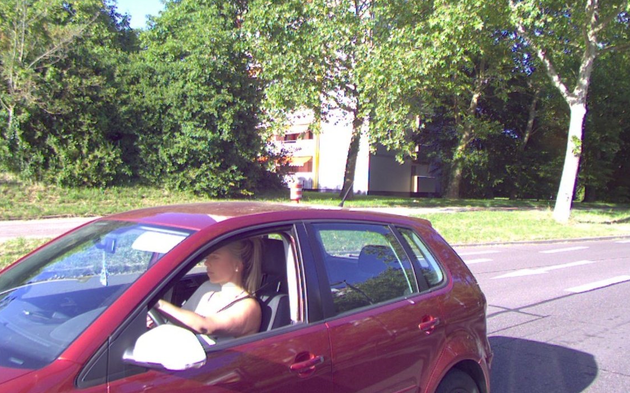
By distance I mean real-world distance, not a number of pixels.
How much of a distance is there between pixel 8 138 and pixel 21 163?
0.95m

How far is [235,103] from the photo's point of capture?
22933 millimetres

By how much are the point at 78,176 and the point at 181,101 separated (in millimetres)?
5113

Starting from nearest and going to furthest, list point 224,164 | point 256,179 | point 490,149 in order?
1. point 224,164
2. point 256,179
3. point 490,149

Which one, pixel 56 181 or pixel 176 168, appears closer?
pixel 56 181

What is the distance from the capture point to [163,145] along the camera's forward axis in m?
21.3

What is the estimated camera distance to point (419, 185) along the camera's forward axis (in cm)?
5091

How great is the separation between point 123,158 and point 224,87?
5057mm

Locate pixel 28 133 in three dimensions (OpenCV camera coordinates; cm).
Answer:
(-1015, -214, 1879)

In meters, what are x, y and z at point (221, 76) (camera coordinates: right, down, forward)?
(-3.90, -4.77, 22.88)

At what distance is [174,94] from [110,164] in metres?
3.81

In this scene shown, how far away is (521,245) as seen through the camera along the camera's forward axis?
17190mm

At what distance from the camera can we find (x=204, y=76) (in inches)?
910

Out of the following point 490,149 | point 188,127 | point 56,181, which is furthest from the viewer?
point 490,149

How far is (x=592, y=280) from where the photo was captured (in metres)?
10.7

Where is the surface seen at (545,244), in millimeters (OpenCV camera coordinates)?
(6741, 1379, 17555)

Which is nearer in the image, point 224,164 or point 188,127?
point 188,127

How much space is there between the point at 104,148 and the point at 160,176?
2.42 m

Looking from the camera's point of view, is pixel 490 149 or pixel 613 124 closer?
pixel 490 149

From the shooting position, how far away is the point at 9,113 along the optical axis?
1817cm

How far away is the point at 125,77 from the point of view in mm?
21621

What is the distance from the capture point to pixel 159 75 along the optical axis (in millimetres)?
22566

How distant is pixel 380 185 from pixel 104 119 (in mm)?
29751
